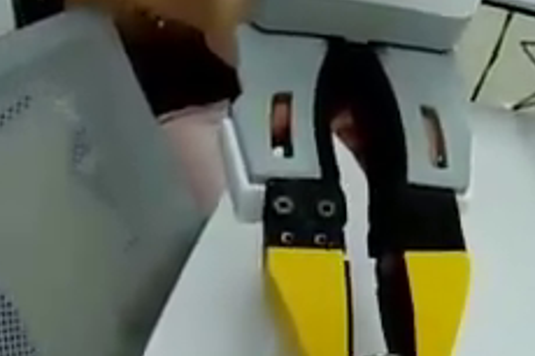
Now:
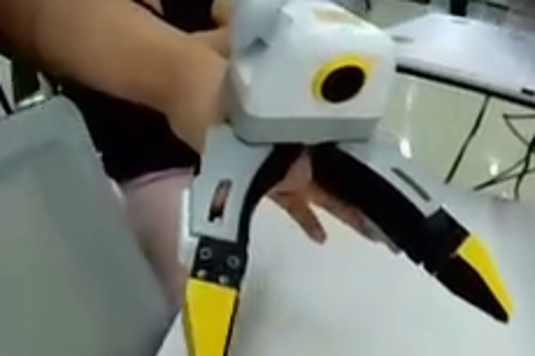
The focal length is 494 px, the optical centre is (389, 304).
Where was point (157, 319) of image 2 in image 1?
[180, 240]
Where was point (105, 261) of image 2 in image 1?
[126, 180]
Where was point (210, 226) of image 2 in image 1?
moved
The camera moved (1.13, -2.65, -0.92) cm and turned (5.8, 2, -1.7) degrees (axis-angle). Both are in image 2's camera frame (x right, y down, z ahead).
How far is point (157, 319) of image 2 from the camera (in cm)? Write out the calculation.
In image 1: (180, 240)
Lens distortion: too large to triangulate
Depth ≈ 31.4 cm
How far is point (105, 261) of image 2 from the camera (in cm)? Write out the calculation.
In image 1: (126, 180)
Lens distortion: too large to triangulate
Depth ≈ 27.1 cm
